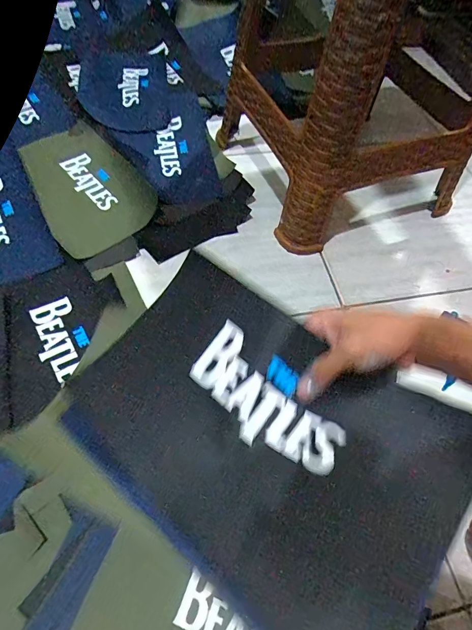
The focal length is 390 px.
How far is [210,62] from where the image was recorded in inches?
39.85

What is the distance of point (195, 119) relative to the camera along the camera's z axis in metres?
0.874

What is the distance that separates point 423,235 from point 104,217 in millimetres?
599

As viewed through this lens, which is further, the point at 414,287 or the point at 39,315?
the point at 414,287

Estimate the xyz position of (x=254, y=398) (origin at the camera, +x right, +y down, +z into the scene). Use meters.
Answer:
(0.016, 0.072, 0.338)

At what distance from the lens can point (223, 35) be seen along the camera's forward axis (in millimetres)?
976

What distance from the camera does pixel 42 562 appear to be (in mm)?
428

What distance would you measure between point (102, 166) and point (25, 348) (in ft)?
1.324

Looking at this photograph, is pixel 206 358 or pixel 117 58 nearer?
pixel 206 358

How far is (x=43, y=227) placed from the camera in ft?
2.208

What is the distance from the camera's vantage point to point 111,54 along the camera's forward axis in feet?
3.299

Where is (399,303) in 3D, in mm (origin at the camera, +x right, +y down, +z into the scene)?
(276, -19, 669)

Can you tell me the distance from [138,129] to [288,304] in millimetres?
549

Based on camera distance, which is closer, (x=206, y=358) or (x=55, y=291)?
(x=206, y=358)

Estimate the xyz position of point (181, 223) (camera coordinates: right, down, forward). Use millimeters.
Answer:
(-100, -167, 719)

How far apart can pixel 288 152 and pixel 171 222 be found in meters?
0.239

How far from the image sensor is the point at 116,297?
24.12 inches

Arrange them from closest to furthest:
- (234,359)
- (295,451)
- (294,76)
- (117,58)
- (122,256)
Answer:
(295,451)
(234,359)
(294,76)
(122,256)
(117,58)

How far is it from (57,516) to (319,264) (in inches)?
20.95

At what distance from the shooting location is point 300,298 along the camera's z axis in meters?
0.662

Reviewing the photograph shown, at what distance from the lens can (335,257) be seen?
2.287ft

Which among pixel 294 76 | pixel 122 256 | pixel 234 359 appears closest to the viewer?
pixel 234 359

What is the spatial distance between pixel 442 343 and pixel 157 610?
38.7 cm
